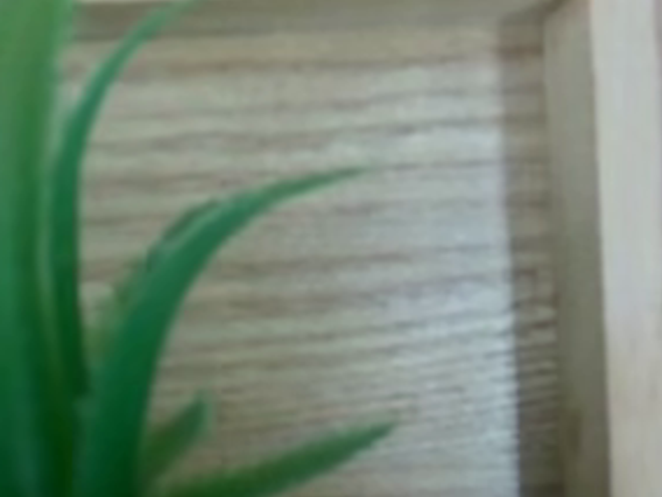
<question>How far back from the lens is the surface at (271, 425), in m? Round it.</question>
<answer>The depth is 0.12 metres.</answer>
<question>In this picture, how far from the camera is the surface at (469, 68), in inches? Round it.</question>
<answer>5 inches or so.</answer>
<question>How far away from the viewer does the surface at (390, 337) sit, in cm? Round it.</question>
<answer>Looks like 12 centimetres.</answer>
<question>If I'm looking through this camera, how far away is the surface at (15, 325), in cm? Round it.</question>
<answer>8 centimetres from the camera.</answer>
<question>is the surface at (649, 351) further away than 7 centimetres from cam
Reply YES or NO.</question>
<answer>YES</answer>
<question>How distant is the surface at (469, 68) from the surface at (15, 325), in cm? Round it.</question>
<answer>Best guess: 7 centimetres.</answer>
